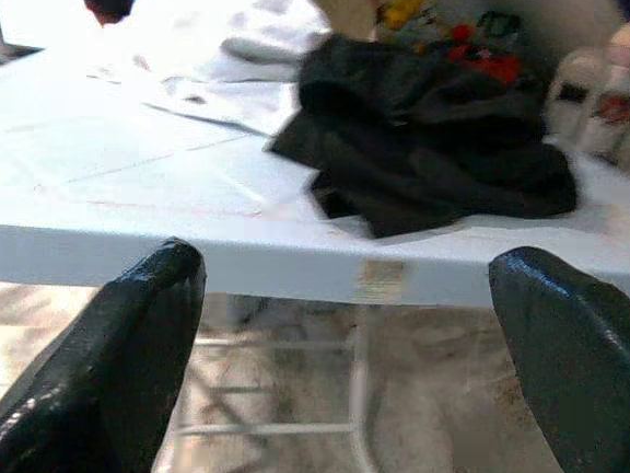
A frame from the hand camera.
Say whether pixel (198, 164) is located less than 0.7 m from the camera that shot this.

yes

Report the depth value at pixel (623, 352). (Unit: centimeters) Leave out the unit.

6.3

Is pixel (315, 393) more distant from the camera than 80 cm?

yes

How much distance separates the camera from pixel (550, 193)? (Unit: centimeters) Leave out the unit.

37.7

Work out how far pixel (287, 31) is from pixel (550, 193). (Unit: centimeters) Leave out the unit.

30.3

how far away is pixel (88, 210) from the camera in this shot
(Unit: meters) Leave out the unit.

0.266

